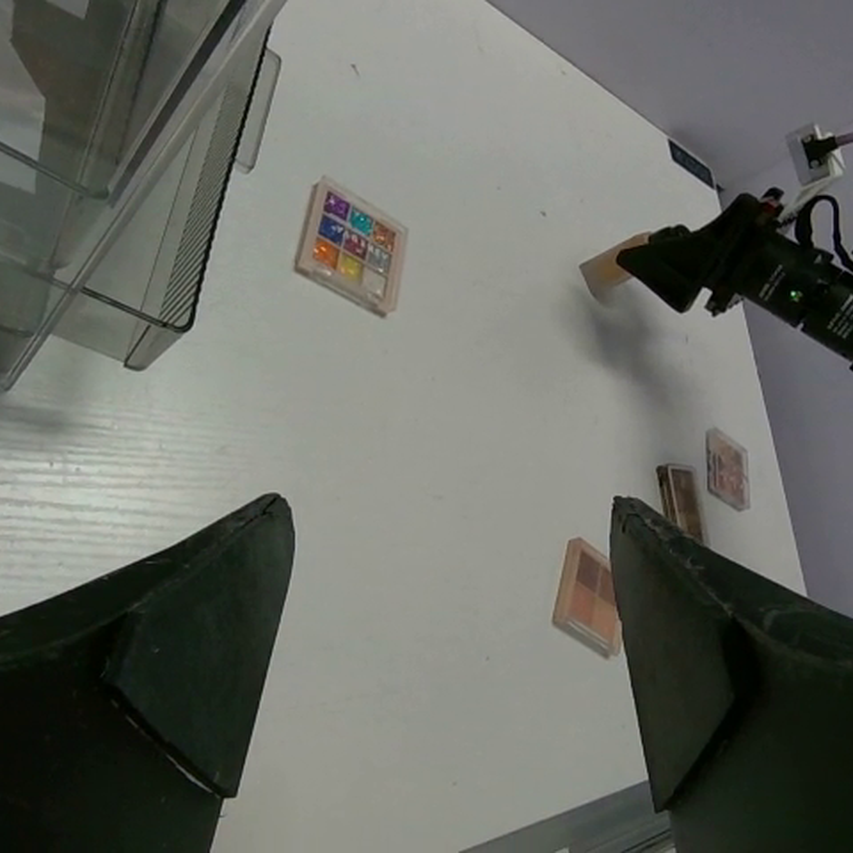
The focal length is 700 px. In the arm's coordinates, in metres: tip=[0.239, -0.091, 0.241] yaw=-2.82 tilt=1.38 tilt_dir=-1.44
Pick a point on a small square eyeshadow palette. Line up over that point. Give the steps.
Small square eyeshadow palette: pixel (354, 244)
Spot straight below the gripper: (95, 624)
Gap right in the image ~ 0.105 m
Gap up in the image ~ 0.256 m
Image right, in the arm's axes = (cos(yaw), sin(yaw)) = (cos(-2.82), sin(-2.82)) = (-0.949, -0.316)
Image up, in the arm's axes = (-sin(yaw), cos(yaw)) = (0.316, -0.949)
Move = gap right * image right + gap up * image up = 0.105 * (-0.949, -0.316) + 0.256 * (0.316, -0.949) = (-0.019, -0.276) m
New position = tip + move = (0.239, -0.091) + (-0.019, -0.276) = (0.220, -0.367) m
Distance to move = sqrt((-0.019)**2 + (-0.276)**2) = 0.277 m
Lined up to begin with (within 0.02 m)? 0.277 >= 0.02, so no
